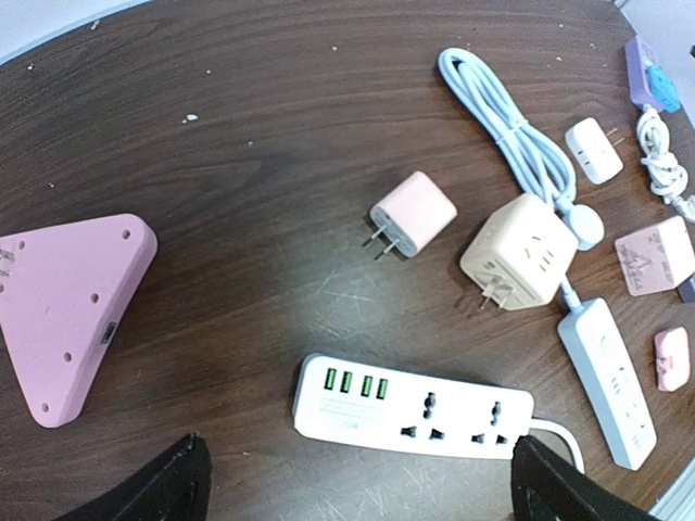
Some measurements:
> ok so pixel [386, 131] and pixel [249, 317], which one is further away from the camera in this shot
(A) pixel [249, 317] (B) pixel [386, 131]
B
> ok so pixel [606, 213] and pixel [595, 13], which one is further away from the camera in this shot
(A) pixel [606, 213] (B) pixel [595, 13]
B
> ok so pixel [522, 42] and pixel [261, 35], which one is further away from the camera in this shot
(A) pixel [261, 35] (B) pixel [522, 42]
B
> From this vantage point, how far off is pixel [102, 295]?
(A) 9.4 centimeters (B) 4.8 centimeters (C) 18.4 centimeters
C
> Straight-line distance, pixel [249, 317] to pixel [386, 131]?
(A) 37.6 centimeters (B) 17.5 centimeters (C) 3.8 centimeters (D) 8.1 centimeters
B
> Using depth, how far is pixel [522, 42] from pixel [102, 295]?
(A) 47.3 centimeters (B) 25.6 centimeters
A
